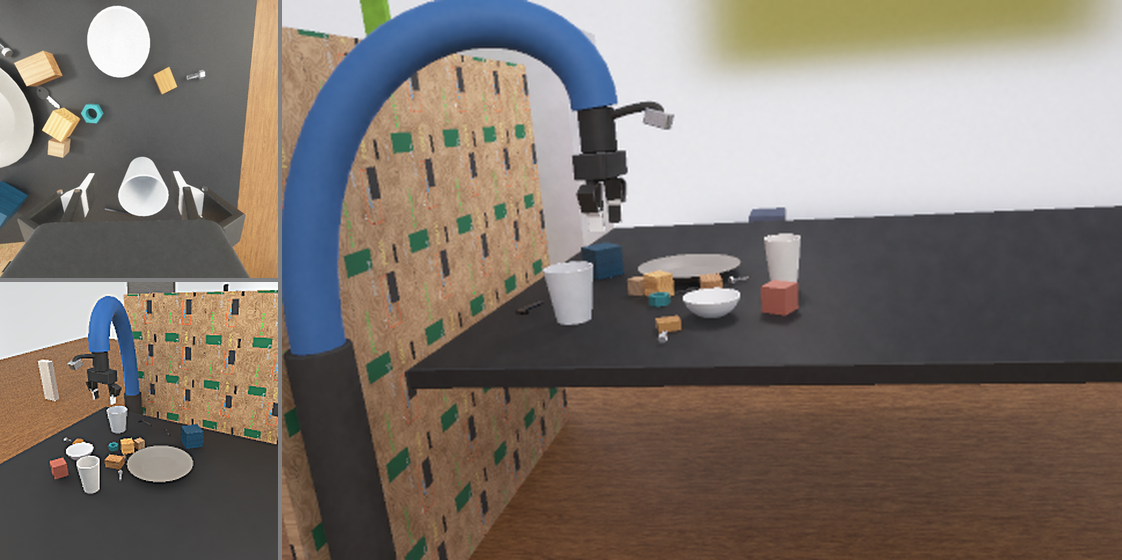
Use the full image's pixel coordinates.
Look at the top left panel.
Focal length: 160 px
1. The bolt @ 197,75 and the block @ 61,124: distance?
Approximately 244 mm.
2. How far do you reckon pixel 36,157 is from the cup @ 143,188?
Approximately 230 mm.
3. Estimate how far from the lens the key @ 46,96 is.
Approximately 285 mm.
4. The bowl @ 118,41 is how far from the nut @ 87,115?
Approximately 136 mm.
